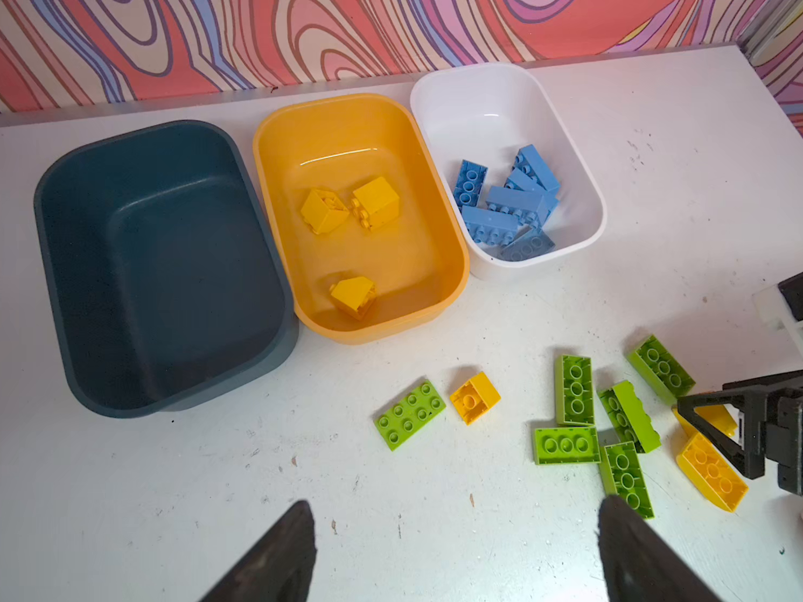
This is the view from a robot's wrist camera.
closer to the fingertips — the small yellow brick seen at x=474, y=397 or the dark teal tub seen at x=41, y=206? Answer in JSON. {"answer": "small yellow brick"}
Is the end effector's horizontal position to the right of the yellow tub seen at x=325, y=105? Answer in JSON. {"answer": true}
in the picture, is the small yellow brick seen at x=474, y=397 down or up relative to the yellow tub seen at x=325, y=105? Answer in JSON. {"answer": "down"}
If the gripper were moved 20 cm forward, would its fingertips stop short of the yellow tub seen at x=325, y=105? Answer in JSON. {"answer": true}
